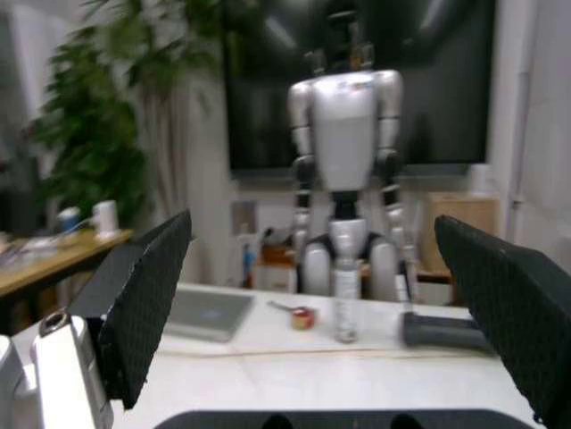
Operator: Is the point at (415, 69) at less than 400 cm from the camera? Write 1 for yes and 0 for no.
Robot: 1
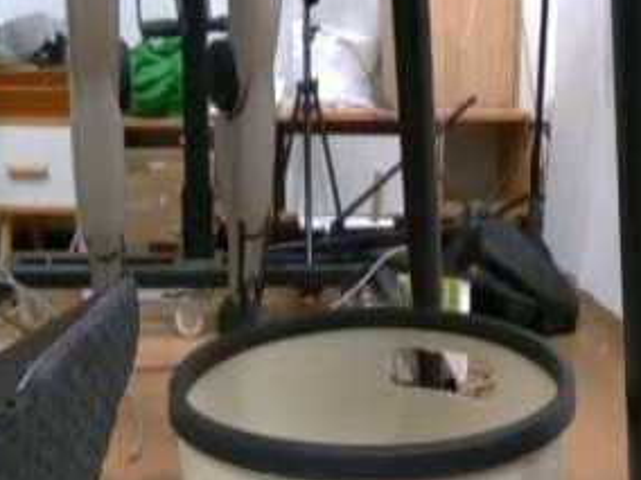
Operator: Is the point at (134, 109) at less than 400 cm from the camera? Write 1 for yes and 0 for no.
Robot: 1
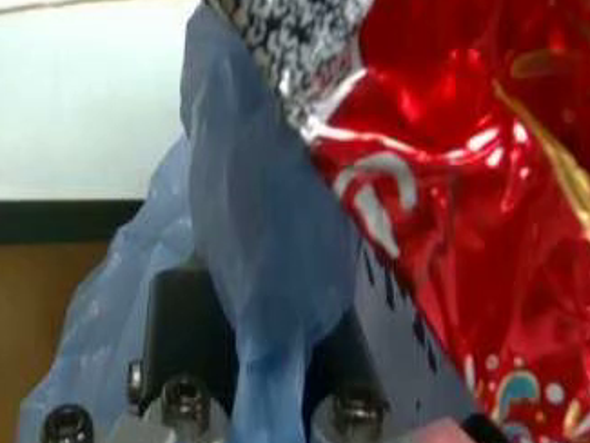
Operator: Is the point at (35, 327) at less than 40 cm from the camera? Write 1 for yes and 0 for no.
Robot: 0
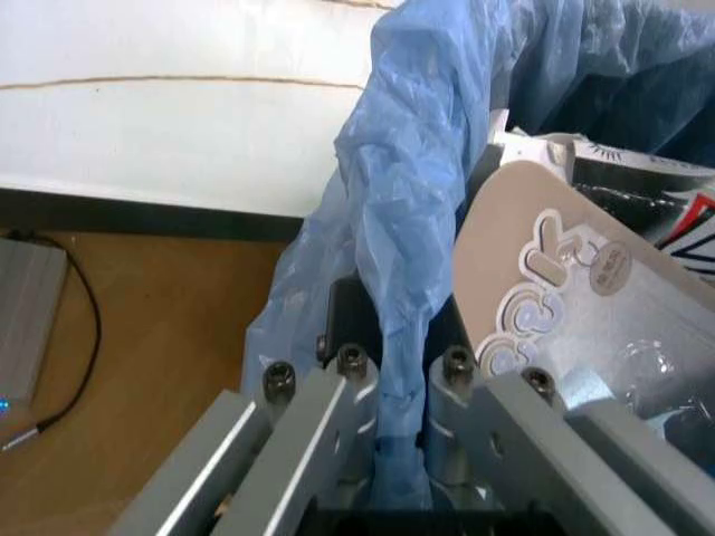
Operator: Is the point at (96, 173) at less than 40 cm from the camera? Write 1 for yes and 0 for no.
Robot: 1
